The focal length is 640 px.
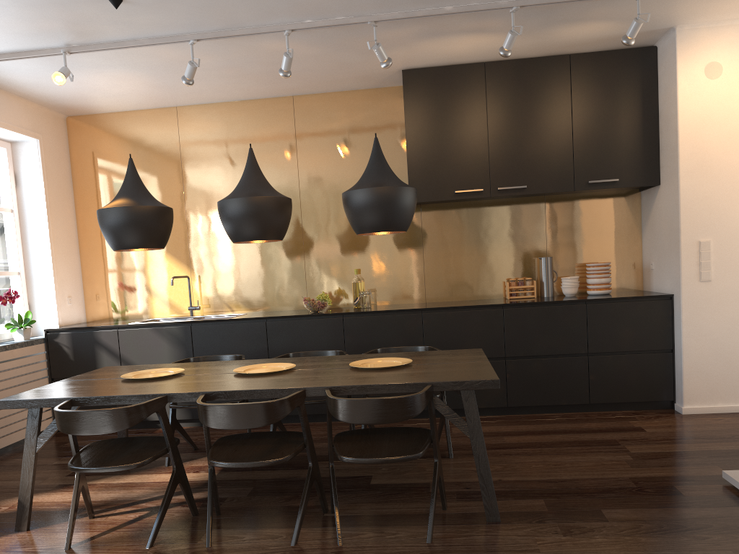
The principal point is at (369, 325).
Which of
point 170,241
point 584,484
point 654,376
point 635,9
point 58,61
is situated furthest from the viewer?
point 170,241

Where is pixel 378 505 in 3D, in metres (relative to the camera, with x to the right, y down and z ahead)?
(0.05, 0.93, 3.31)

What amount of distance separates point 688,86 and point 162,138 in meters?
4.34

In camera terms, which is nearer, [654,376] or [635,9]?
[635,9]

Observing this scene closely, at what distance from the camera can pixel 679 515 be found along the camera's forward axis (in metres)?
2.95

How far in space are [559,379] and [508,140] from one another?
1.92m

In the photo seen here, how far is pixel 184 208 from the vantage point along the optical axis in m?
5.85

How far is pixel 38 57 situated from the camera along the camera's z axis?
13.9ft

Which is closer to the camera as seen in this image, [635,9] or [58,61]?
[635,9]

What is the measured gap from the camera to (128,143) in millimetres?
5843

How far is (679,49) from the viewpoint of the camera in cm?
452

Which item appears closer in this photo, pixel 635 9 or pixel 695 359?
pixel 635 9

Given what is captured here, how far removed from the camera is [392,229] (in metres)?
3.38

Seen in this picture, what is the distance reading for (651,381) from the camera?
193 inches

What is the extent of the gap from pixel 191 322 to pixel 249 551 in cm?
274

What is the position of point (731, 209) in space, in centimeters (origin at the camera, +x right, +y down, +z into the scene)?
(260, -83, 458)

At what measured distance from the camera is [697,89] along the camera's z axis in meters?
4.53

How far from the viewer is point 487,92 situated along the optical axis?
503 cm

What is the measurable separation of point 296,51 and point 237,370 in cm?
239

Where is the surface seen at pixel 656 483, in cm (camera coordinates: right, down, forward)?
(151, 84, 337)

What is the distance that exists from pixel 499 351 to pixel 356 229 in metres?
2.02

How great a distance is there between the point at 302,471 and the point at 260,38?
2.84 m

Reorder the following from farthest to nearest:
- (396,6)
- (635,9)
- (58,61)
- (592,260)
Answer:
(592,260) → (58,61) → (635,9) → (396,6)
